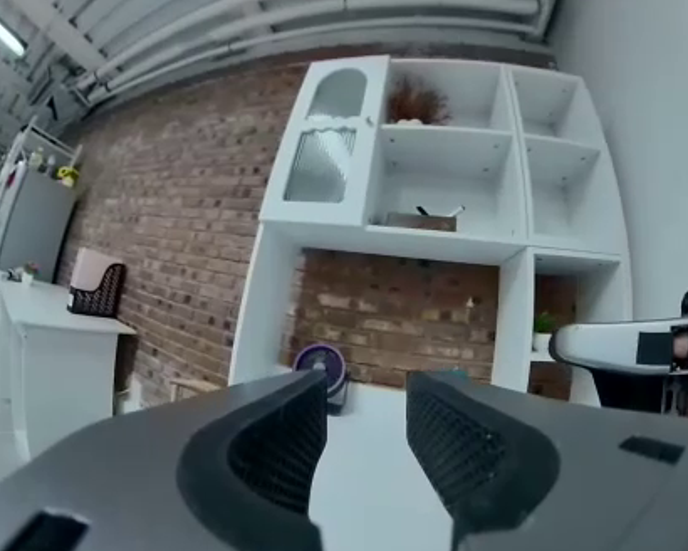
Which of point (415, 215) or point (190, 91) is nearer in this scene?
point (415, 215)

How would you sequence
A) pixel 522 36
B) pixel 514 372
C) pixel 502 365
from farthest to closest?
pixel 522 36 → pixel 502 365 → pixel 514 372

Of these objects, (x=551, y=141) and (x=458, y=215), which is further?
(x=458, y=215)

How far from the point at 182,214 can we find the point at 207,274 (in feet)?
1.32

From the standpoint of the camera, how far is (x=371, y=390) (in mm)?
763

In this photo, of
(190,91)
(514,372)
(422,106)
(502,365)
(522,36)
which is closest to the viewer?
(514,372)

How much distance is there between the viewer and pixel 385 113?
686 millimetres

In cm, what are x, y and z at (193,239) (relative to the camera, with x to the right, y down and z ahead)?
(-73.2, -16.2, 114.4)

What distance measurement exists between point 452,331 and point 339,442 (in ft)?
1.66

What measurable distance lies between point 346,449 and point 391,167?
0.95 meters

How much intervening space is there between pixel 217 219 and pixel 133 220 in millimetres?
721

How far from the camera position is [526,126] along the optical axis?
2.468 ft

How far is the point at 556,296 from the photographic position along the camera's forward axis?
0.68m

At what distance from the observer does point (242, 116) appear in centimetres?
122.4

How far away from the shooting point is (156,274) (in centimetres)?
117.4

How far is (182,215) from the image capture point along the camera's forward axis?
1.20 m

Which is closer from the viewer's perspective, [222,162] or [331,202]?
[331,202]

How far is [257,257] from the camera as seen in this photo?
0.69 m

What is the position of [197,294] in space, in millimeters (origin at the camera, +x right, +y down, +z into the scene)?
(-663, 97, 1084)

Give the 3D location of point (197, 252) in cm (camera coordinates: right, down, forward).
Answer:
(-69.5, -9.5, 112.4)

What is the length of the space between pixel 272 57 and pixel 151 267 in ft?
4.84

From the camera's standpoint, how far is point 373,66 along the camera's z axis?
26.88 inches

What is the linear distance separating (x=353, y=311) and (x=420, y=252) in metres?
0.32
